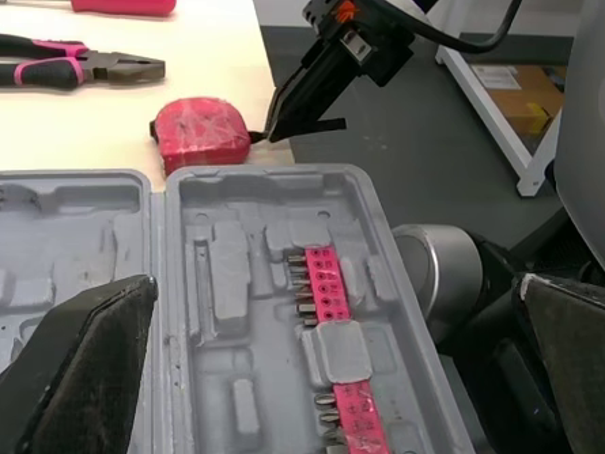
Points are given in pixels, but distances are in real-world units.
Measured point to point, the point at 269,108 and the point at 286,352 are 17.6 cm apart.
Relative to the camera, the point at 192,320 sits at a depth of 24.3 cm.
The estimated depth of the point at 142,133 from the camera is 35.8 cm.
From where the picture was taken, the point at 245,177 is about 30.9 cm away.
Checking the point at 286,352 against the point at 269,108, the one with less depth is the point at 286,352.
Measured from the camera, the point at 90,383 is 6.8 cm away.
